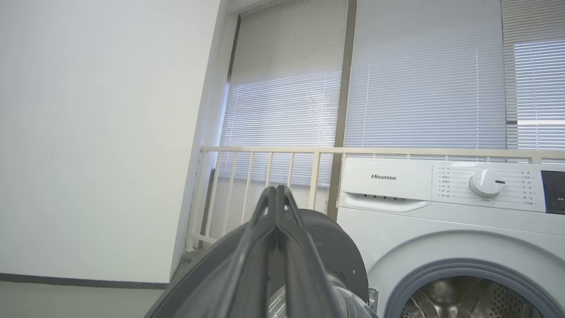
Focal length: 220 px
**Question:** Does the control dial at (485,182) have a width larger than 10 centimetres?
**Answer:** nope

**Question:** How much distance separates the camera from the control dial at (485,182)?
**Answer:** I'd estimate 394 millimetres.

